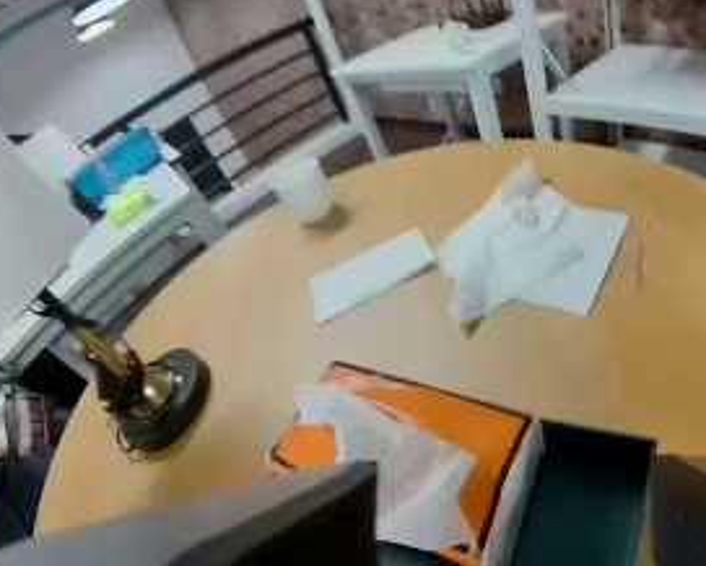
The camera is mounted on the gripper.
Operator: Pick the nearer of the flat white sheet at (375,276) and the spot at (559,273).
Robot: The spot at (559,273) is nearer.
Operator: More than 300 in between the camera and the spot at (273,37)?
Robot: no
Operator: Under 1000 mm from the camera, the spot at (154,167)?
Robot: no
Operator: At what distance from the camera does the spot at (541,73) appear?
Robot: It's 92.8 cm away.
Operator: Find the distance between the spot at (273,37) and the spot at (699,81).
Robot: I get 295.3 cm.
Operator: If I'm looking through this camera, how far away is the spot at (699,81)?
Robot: 72.0 cm.
